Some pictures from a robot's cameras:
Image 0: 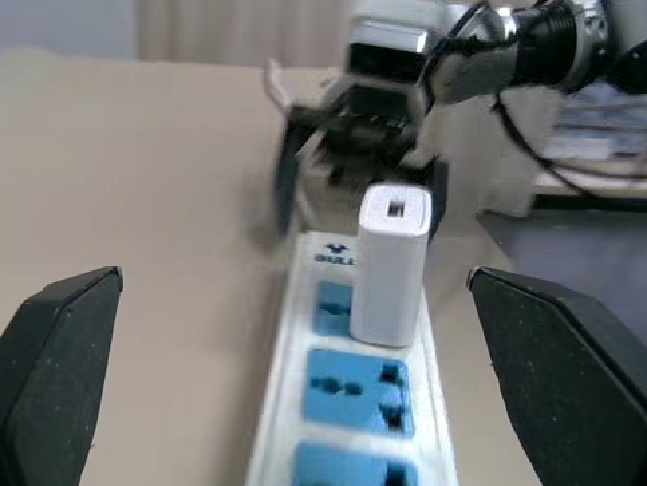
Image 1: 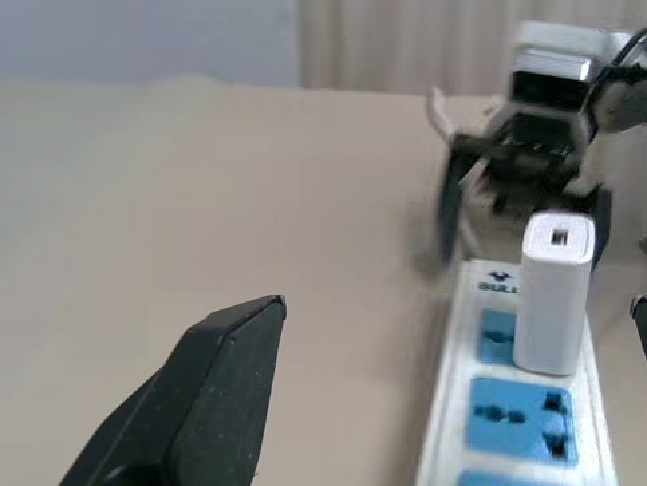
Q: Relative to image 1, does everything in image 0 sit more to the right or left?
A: left
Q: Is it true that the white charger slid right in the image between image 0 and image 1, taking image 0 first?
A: yes
